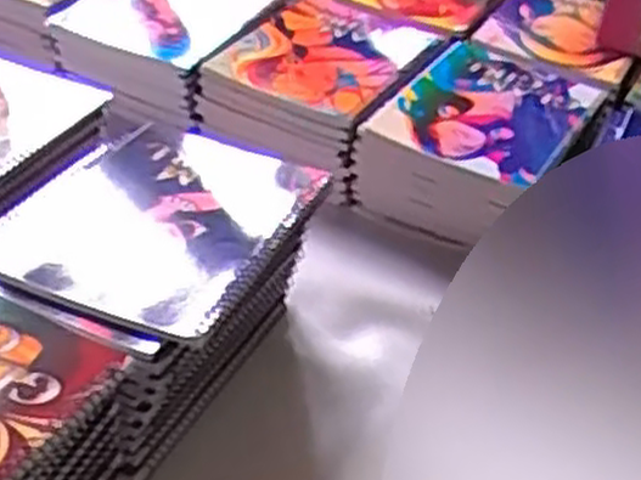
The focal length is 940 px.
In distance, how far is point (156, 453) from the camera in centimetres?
57.7

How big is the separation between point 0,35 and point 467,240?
0.476 meters

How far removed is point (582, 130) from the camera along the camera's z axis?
0.790 metres

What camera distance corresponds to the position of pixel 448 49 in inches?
34.27

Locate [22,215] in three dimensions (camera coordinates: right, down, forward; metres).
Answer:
(-0.187, -0.015, 0.593)

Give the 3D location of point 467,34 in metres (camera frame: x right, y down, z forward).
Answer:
(0.140, -0.196, 0.893)

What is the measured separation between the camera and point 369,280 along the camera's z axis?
0.733m

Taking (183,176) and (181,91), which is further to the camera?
(181,91)

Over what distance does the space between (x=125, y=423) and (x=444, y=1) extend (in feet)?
2.021

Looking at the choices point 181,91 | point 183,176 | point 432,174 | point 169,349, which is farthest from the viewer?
point 181,91

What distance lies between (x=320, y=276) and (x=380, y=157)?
0.358 ft

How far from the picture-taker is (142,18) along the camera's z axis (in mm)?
863

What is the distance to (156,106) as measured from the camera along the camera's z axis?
84.0cm

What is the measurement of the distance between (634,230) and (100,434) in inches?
16.82

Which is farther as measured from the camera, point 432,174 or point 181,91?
point 181,91

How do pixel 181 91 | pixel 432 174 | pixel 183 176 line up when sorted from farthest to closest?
pixel 181 91
pixel 432 174
pixel 183 176

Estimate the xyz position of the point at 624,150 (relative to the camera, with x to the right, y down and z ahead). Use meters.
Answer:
(0.246, -0.073, 0.756)

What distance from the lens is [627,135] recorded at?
79.2 centimetres

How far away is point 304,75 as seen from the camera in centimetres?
82.2

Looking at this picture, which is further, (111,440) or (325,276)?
(325,276)

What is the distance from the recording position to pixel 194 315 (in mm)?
538

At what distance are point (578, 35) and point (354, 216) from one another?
0.315 meters
